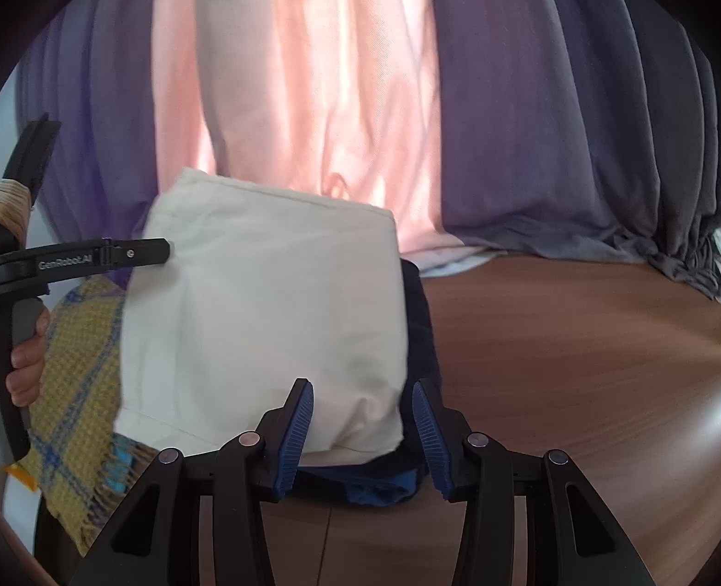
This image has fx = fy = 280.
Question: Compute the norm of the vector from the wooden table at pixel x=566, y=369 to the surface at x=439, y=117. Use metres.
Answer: 0.389 metres

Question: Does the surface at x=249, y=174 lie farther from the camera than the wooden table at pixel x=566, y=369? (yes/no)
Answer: Yes

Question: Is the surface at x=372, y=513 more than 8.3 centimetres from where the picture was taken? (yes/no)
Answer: Yes

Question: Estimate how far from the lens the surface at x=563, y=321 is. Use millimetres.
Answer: 320 millimetres

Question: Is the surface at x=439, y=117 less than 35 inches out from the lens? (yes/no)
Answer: Yes

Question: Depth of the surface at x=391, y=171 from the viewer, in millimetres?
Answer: 348 millimetres

